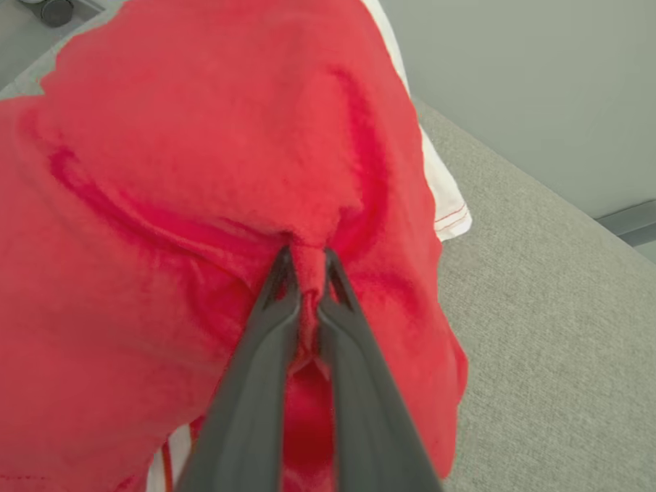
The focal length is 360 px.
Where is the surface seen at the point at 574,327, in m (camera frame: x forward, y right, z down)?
(0.203, 0.133, 0.044)

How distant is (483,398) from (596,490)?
0.252 ft

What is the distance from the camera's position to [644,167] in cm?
50.0

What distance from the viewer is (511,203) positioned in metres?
0.214

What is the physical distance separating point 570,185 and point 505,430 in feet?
1.713

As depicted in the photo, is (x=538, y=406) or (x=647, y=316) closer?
(x=538, y=406)

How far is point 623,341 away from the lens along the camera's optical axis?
8.39 inches

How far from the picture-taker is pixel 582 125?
0.484m

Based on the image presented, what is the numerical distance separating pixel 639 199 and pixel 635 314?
43.3cm

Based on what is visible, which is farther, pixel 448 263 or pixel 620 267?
pixel 620 267

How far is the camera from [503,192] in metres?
0.216

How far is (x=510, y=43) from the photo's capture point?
42.9cm

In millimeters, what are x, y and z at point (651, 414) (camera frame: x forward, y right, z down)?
(205, 177, 93)

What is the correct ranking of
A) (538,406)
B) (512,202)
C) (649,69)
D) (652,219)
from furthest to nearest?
(652,219)
(649,69)
(512,202)
(538,406)

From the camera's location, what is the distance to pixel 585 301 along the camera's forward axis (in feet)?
0.693

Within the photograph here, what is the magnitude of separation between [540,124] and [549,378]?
0.432m

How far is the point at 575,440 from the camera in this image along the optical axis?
182 millimetres

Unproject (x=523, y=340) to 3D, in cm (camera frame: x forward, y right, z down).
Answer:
(18.8, 9.8, 4.7)

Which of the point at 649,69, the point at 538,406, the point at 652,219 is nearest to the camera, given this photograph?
the point at 538,406

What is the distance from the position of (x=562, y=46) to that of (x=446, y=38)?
12.8cm

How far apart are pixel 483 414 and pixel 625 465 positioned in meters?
0.090

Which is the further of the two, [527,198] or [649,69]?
[649,69]

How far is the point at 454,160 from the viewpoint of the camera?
0.692 feet
